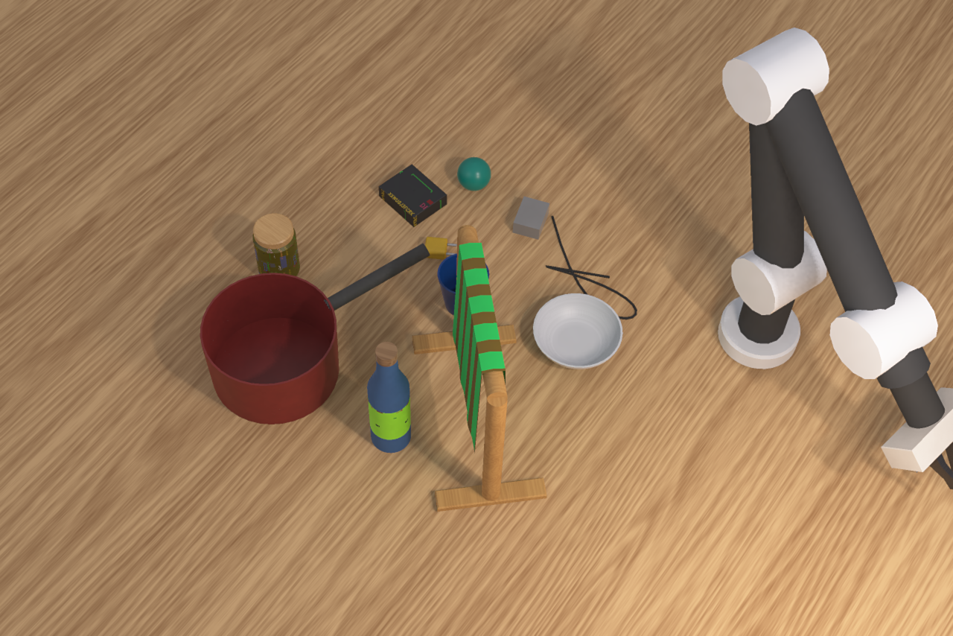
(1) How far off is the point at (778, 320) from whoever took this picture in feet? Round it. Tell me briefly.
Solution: 7 feet from the camera.
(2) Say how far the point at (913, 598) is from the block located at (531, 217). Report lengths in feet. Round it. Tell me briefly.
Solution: About 3 feet, straight-line.
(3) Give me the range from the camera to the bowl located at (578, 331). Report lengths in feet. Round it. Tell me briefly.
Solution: Around 7 feet.
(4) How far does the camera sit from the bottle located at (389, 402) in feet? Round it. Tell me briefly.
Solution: The bottle located at (389, 402) sits about 7 feet away.
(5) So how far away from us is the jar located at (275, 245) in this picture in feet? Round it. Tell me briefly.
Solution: 7 feet.
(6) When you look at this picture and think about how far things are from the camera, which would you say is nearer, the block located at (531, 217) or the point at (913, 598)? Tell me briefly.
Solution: The point at (913, 598) is in front.
